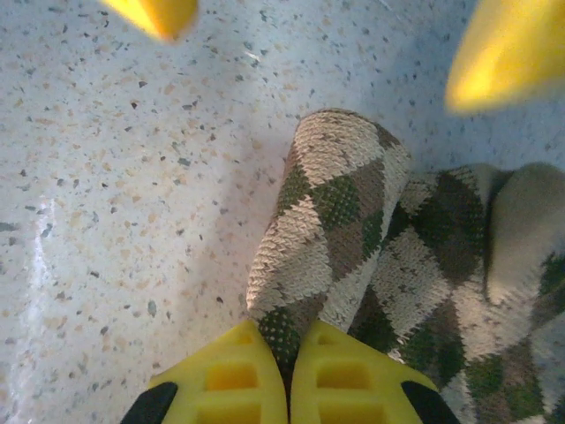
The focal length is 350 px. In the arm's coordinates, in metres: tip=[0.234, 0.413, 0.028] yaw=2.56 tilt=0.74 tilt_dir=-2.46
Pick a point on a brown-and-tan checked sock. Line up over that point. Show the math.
Brown-and-tan checked sock: pixel (340, 208)
Spot straight below the gripper: (273, 337)
Error right in the image ≈ 0.009 m
Error up in the image ≈ 0.034 m
Image right, in the arm's axes = (cos(yaw), sin(yaw)) = (cos(2.56), sin(2.56)) = (-0.836, 0.549)
Image up, in the arm's axes = (-sin(yaw), cos(yaw)) = (-0.549, -0.836)
Move = error right · image right + error up · image up = 0.009 · (-0.836, 0.549) + 0.034 · (-0.549, -0.836) = (-0.026, -0.023) m
Goal = tip + move = (0.234, 0.413) + (-0.026, -0.023) = (0.208, 0.390) m
Distance to move = √((-0.026)² + (-0.023)²) = 0.035 m
Lined up already (within 0.02 m)? 0.035 ≥ 0.02, so no
